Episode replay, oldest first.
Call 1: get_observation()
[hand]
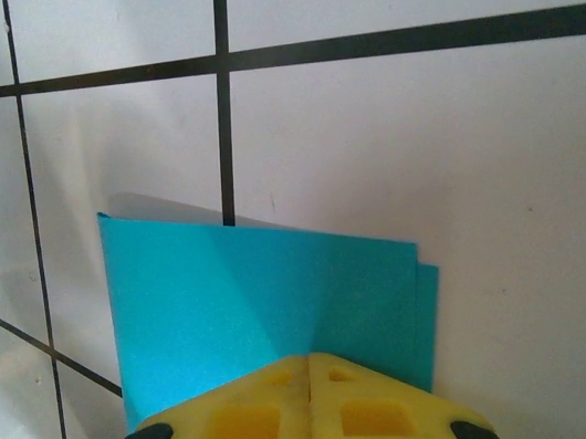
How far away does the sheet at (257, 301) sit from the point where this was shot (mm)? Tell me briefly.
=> Looks like 100 millimeters.
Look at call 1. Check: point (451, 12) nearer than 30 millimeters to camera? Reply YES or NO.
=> NO
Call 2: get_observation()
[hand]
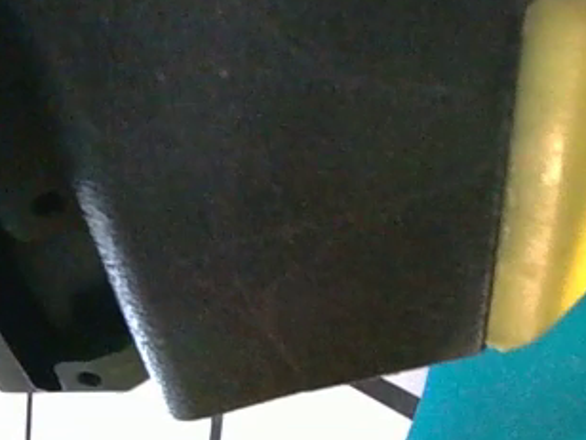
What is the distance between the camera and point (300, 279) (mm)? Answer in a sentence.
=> The camera is 62 millimeters from point (300, 279).
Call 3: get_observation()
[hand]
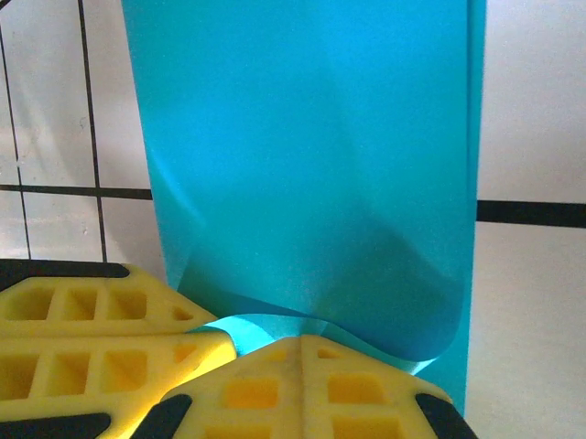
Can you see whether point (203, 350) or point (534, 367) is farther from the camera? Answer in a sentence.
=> I'd go with point (203, 350).
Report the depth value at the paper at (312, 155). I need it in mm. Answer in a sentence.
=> It's 86 millimeters away.
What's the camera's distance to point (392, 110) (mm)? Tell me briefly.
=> 73 millimeters from the camera.
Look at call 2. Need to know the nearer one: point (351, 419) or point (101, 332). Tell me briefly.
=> Going with point (101, 332).
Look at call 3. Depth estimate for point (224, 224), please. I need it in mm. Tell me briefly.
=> Approximately 108 millimeters.
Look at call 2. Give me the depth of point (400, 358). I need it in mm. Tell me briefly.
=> Roughly 69 millimeters.
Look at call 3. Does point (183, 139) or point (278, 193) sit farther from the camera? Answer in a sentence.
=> Point (183, 139) is further.
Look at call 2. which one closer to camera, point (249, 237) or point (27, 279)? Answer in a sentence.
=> Pretty sure it's point (249, 237).
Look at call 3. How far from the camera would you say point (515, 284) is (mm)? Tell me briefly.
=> Somewhere near 65 millimeters.
